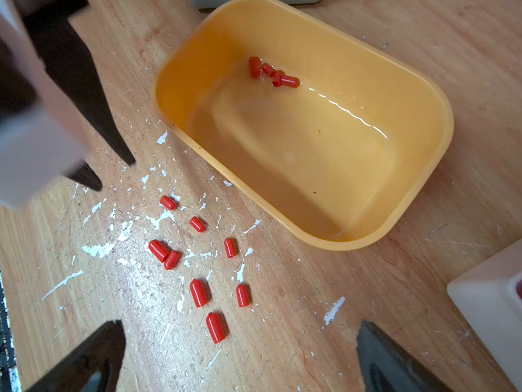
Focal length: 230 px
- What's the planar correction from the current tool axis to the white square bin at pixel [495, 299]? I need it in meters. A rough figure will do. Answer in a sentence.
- The gripper should go 0.16 meters right and 0.03 meters down.
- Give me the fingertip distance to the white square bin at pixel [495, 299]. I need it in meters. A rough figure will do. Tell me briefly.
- Close to 0.17 meters.
